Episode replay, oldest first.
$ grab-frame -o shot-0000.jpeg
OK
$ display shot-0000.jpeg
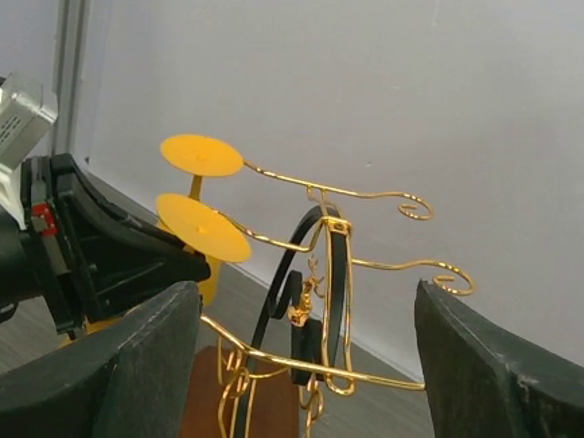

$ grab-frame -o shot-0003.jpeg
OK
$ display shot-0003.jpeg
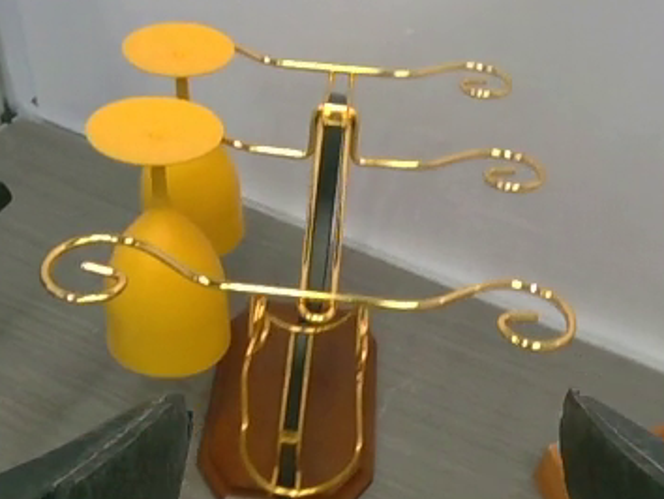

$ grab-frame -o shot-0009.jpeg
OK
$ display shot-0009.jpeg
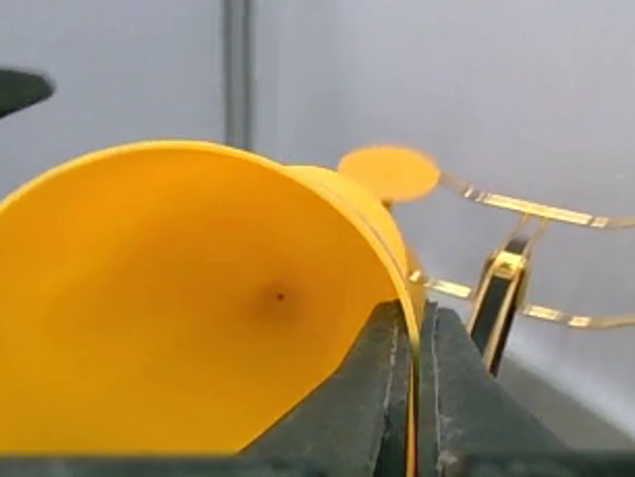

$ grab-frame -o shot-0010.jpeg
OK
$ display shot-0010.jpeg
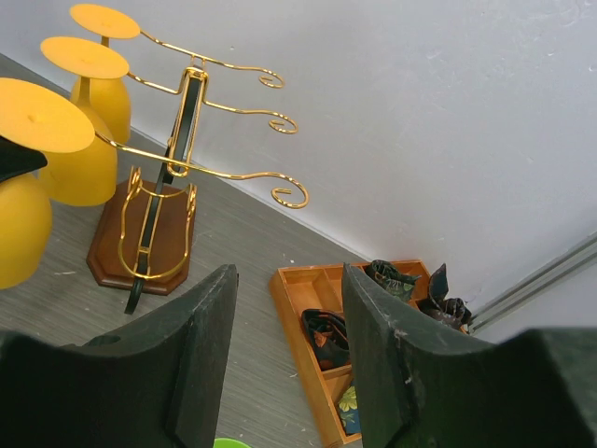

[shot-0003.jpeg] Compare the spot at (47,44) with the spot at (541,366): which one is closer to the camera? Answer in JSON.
{"answer": "spot at (541,366)"}
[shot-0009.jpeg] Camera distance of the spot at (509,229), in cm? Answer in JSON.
{"answer_cm": 78.8}
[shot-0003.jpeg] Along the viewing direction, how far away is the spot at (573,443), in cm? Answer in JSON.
{"answer_cm": 13.7}
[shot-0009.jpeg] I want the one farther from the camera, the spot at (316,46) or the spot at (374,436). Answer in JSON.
{"answer": "spot at (316,46)"}
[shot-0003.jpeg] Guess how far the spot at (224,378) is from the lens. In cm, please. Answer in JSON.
{"answer_cm": 62.4}
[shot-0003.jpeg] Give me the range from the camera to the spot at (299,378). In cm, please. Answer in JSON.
{"answer_cm": 58.8}
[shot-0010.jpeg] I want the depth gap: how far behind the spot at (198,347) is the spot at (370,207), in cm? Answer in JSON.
{"answer_cm": 63.0}
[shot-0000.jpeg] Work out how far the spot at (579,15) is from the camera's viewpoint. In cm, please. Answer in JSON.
{"answer_cm": 50.7}
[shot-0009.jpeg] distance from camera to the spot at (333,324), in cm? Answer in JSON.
{"answer_cm": 17.8}
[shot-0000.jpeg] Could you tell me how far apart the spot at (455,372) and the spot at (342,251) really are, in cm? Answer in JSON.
{"answer_cm": 26.4}
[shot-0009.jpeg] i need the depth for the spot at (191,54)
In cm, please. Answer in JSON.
{"answer_cm": 94.9}
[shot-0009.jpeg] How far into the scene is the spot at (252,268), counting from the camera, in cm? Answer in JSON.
{"answer_cm": 17.0}
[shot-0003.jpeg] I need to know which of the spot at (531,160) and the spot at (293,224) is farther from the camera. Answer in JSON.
{"answer": "spot at (293,224)"}
